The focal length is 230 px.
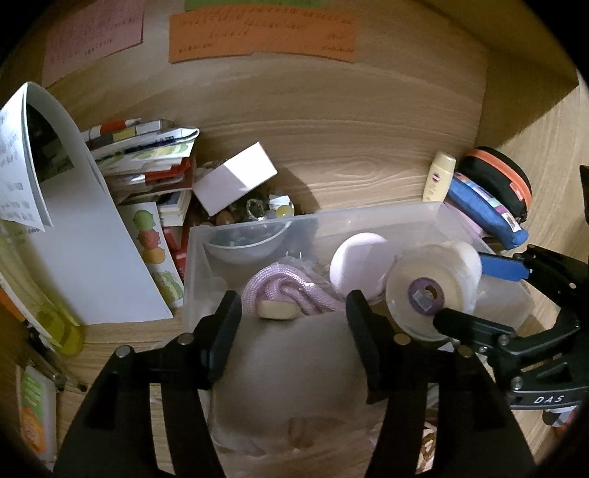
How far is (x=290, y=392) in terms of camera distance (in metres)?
0.08

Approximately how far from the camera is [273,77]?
0.20 metres

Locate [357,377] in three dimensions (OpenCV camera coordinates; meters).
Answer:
(0.027, 0.061, 0.083)

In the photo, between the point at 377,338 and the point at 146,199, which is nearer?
the point at 377,338

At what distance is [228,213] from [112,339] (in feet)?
0.58

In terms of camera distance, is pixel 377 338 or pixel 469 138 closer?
pixel 377 338

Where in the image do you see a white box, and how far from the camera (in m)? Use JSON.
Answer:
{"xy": [236, 182], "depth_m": 0.185}

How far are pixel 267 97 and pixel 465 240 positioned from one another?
0.26 m

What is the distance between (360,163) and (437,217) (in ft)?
0.43

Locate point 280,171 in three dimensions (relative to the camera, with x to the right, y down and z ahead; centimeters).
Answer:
(-1.8, -8.2, 27.0)

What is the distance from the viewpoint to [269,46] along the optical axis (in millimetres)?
171

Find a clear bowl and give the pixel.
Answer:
[245,243]

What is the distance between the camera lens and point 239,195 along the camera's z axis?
7.51 inches

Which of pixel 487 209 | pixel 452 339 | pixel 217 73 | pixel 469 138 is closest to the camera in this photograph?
pixel 452 339

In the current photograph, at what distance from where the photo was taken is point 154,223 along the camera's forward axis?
14.5 centimetres

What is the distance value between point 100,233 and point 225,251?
0.10m

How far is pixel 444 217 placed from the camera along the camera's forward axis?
0.692 feet

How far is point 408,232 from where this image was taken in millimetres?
233

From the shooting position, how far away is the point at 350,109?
9.56 inches

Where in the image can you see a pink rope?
(284, 291)
